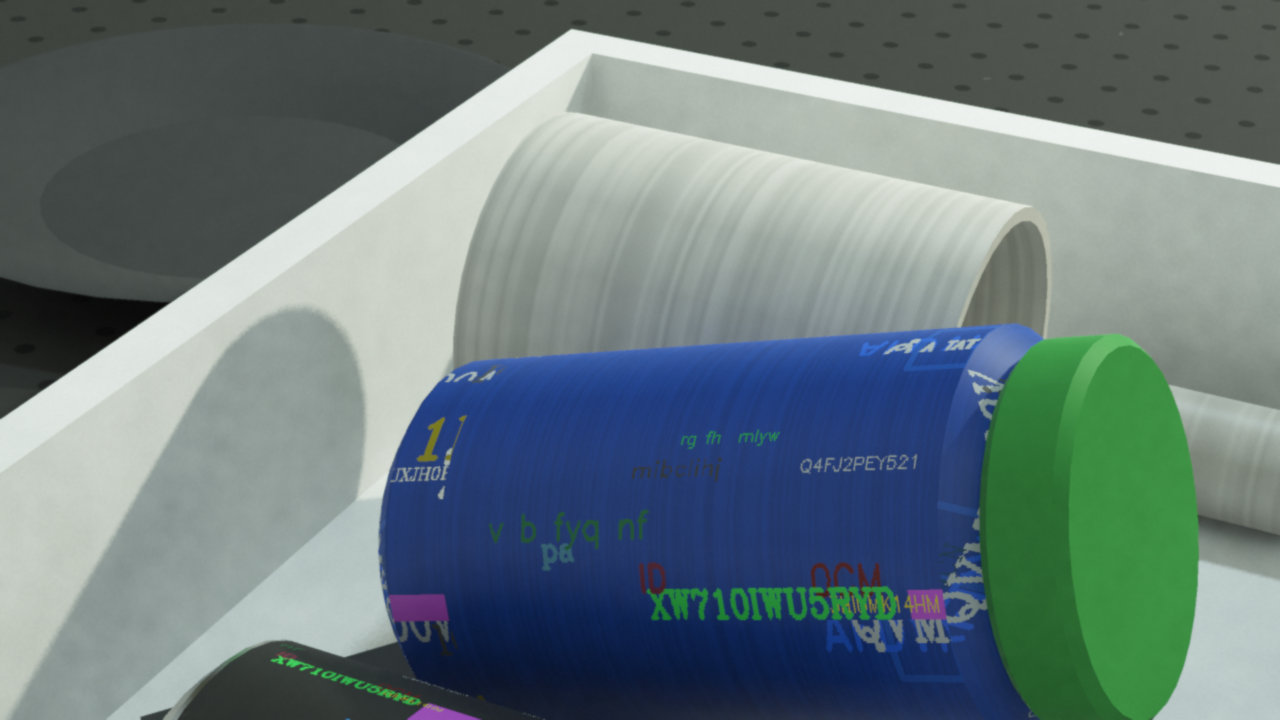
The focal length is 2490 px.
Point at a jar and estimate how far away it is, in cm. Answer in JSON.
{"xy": [800, 530], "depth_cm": 40.5}
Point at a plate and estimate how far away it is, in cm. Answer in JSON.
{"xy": [200, 144], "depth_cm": 78.2}
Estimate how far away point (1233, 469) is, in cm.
57.9
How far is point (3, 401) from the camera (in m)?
0.644
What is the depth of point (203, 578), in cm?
54.2
